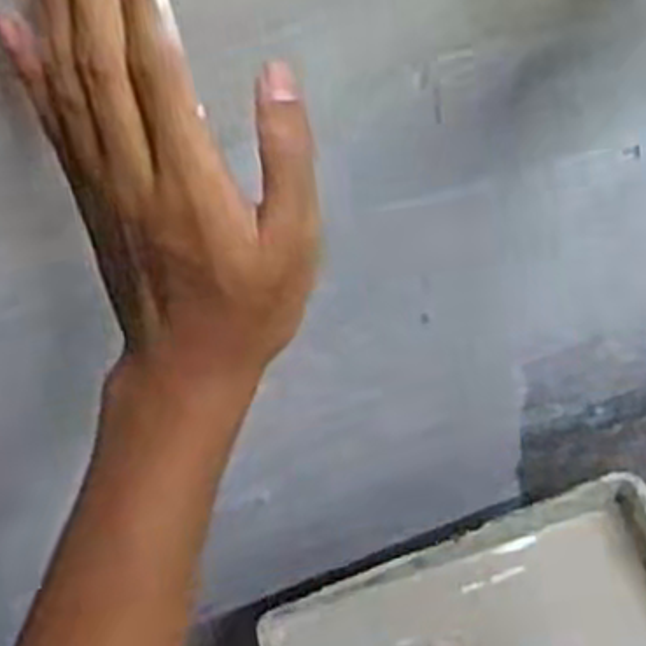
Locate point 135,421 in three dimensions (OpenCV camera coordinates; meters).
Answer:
(-0.068, 0.036, 0.472)

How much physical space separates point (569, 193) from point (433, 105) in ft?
0.473

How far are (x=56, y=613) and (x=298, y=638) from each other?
1.986ft

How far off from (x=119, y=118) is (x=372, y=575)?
0.711 meters

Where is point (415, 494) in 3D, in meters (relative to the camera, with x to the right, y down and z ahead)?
(0.084, 0.155, 1.153)

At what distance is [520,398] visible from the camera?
0.983 metres

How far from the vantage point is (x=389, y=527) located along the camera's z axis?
1147 millimetres

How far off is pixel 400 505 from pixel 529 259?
0.432 meters

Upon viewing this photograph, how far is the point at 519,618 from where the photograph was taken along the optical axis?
1.056 m

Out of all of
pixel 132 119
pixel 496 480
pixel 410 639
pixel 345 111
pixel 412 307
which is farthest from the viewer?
pixel 496 480

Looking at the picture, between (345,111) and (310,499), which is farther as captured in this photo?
(310,499)

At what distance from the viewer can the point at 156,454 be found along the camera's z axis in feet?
1.554

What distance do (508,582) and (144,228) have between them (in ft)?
2.305

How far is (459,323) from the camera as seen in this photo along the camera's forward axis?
2.640ft

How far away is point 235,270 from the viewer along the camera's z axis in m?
0.446

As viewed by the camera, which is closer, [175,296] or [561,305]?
[175,296]

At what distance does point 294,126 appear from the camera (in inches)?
17.79

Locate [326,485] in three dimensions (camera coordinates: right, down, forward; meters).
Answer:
(0.003, 0.141, 1.110)

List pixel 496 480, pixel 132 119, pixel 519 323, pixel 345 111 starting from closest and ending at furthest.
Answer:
pixel 132 119
pixel 345 111
pixel 519 323
pixel 496 480

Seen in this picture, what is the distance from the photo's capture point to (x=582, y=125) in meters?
0.646

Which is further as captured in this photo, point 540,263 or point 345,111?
point 540,263

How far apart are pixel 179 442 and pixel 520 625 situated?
0.657 m

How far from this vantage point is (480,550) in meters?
1.079
